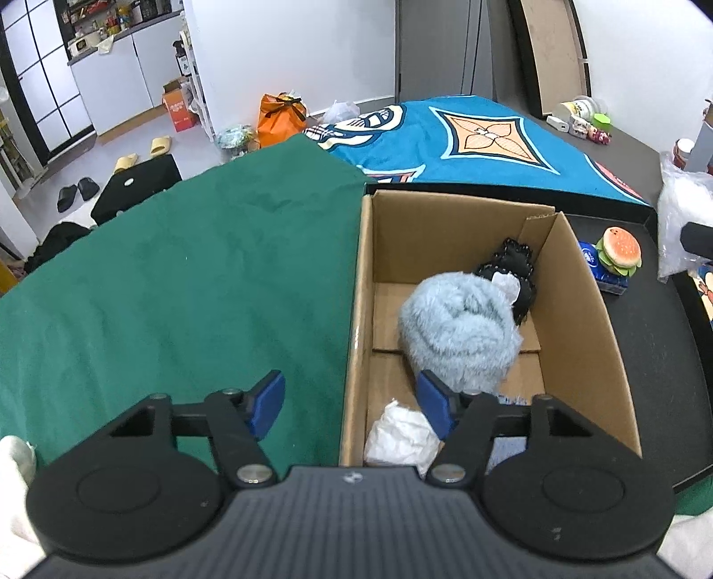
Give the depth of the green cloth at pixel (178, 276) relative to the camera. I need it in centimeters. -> I'd estimate 32.9 centimeters.
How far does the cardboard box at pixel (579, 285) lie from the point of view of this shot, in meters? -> 0.184 meters.
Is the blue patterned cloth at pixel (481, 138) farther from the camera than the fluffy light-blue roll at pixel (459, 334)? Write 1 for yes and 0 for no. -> 1
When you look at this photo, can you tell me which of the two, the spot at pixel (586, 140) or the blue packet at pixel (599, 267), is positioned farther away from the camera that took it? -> The spot at pixel (586, 140), I'd say.
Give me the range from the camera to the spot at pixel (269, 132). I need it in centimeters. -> I'd say 113.9 centimeters.
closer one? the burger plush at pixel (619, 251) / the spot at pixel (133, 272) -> The closer one is the burger plush at pixel (619, 251).
